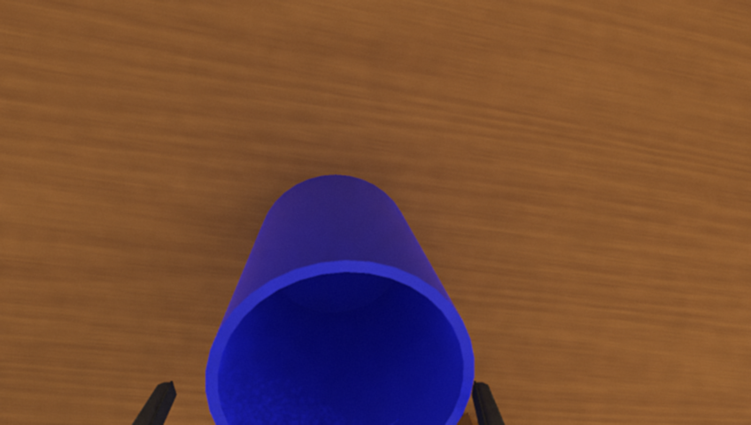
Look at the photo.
For the fingers to point right at point (268, 42), the wrist-cam view says move up.
For the jaws to reach point (548, 195), they need to travel 0.101 metres to the right, 0.026 metres up and 0.088 metres forward.
Measured at the fingertips, my distance to the mug is 0.060 metres.
Measured left/right from the fingertips, point (268, 42) sits 0.025 metres to the left.
From the hand's current position, point (479, 253) is to the right.
For the fingertips to be even with point (268, 42), the arm must advance 0.090 metres.
